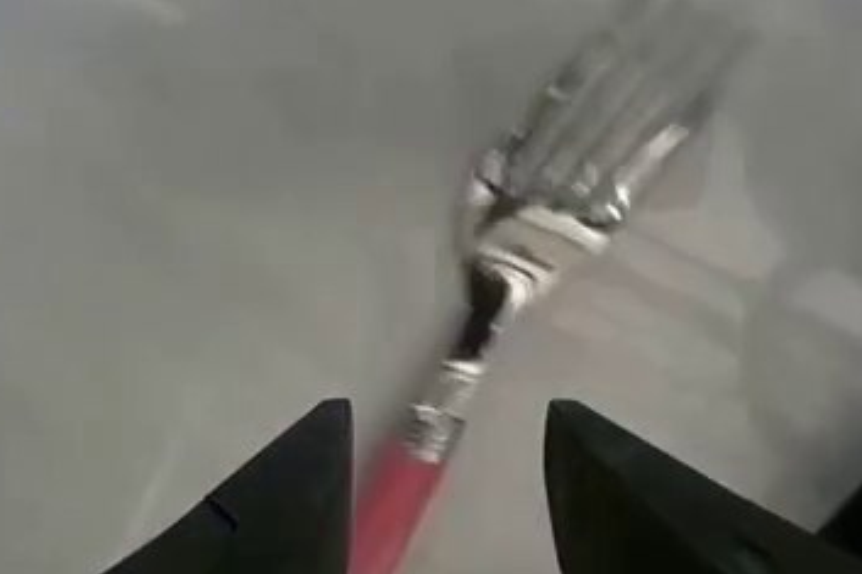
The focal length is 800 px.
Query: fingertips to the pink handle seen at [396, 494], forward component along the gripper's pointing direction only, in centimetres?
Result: Roughly 5.9 centimetres.
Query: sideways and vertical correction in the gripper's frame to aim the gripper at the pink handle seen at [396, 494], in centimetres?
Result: 0.9 centimetres to the left and 4.7 centimetres down.
